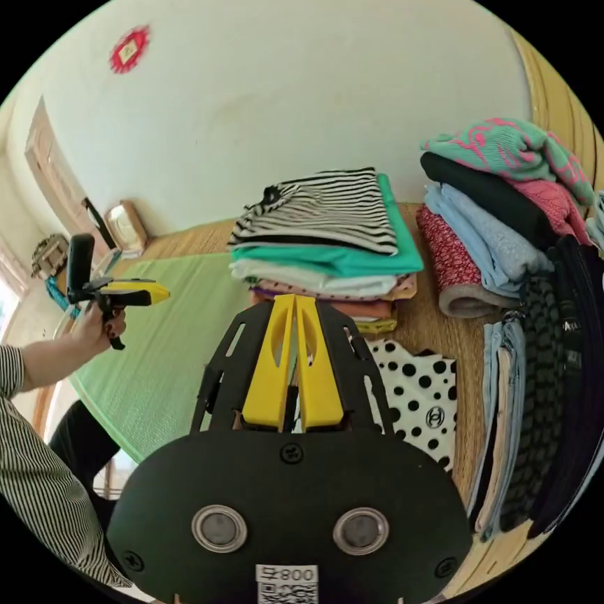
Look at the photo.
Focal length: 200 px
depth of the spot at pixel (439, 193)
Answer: 406 millimetres.
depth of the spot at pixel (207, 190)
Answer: 728 millimetres.
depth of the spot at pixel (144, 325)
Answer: 561 millimetres.
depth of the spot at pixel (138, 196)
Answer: 759 millimetres.
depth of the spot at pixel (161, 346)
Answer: 492 millimetres.
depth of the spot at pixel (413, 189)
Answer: 603 millimetres.
